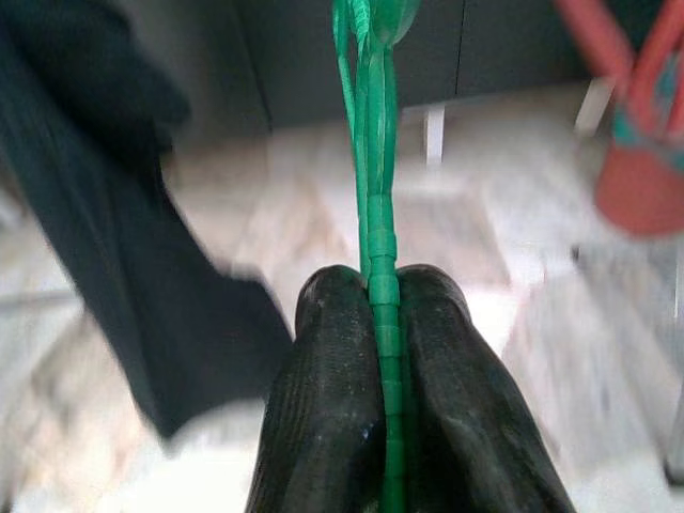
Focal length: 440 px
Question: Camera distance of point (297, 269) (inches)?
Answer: I'd estimate 39.1 inches.

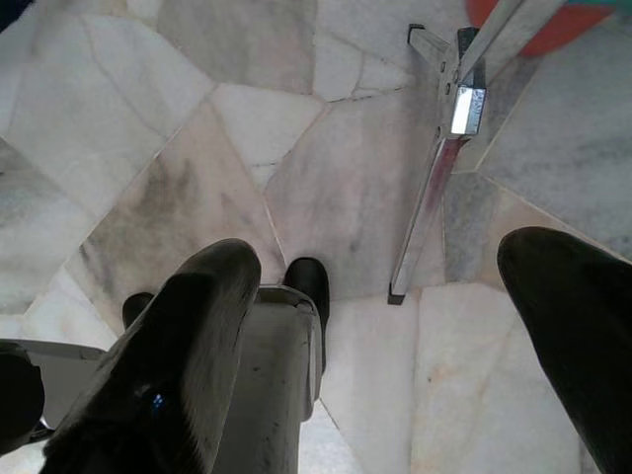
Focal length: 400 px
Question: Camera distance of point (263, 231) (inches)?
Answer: I'd estimate 25.4 inches.

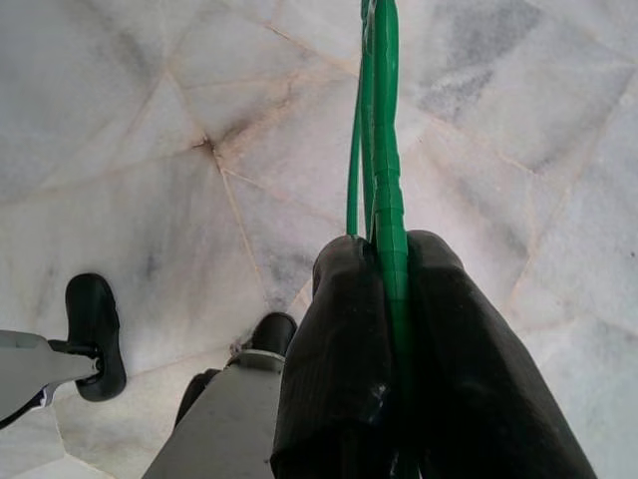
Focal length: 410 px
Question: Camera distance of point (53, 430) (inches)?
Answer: I'd estimate 24.6 inches.

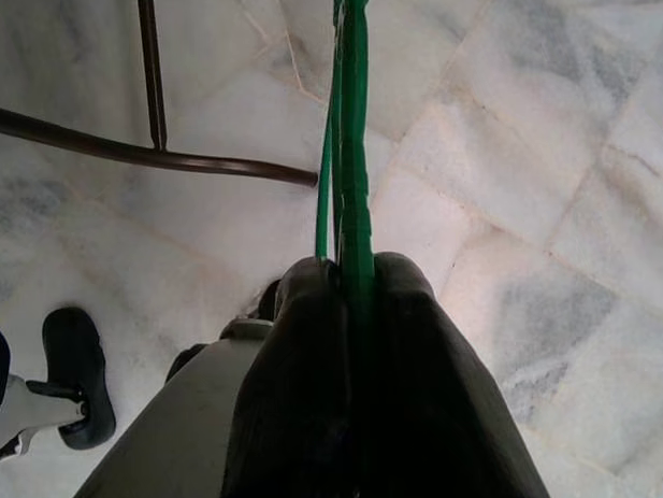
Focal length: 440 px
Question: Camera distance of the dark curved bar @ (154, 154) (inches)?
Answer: I'd estimate 19.6 inches.

